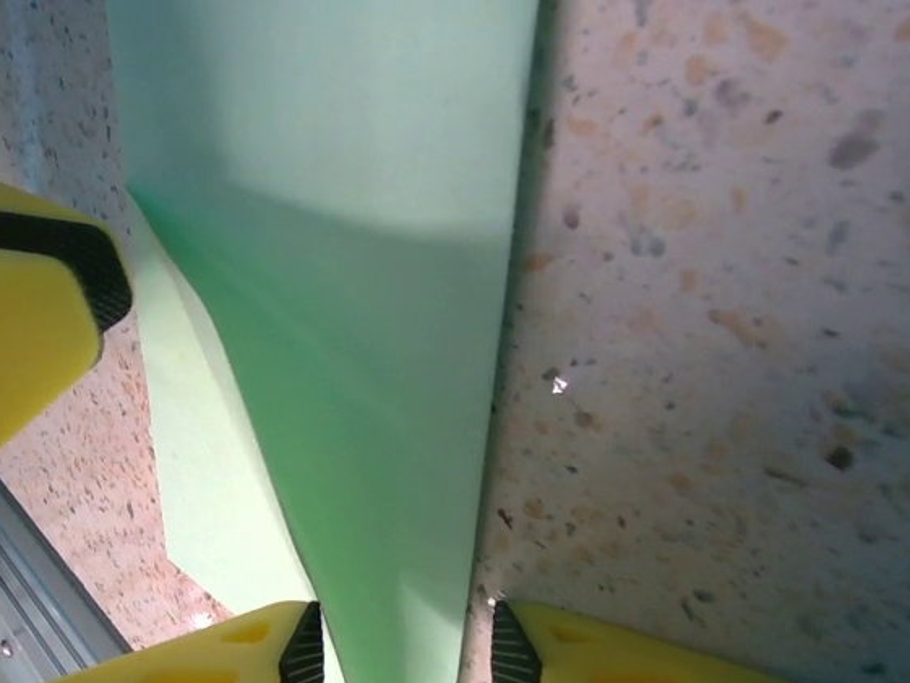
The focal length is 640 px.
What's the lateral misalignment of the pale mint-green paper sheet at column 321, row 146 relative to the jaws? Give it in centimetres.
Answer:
left 1.2 centimetres
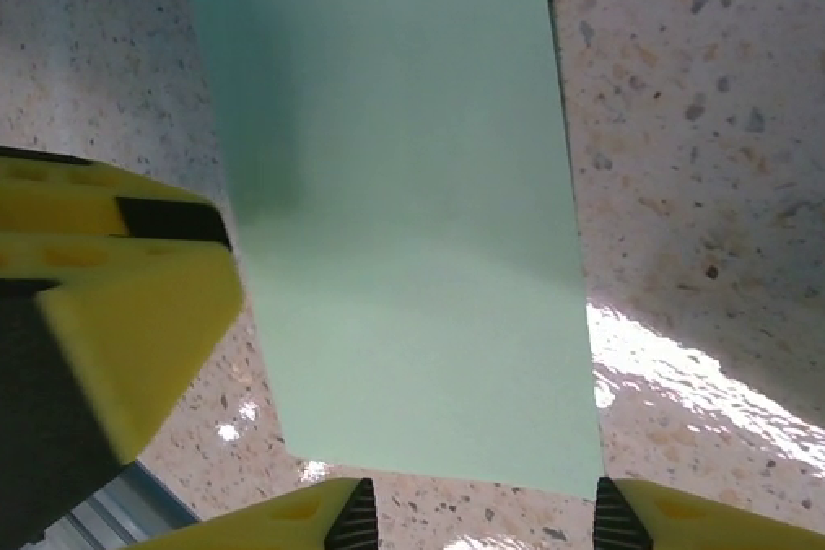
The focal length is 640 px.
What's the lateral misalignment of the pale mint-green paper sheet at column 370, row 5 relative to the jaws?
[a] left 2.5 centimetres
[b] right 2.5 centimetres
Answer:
a
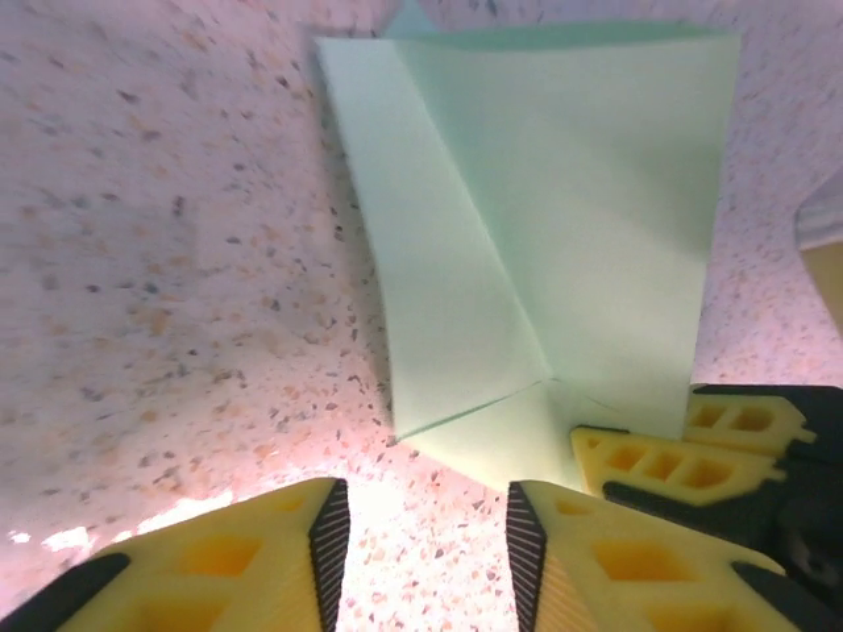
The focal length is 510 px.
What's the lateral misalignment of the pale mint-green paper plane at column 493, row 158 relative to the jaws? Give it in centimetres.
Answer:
right 1.6 centimetres
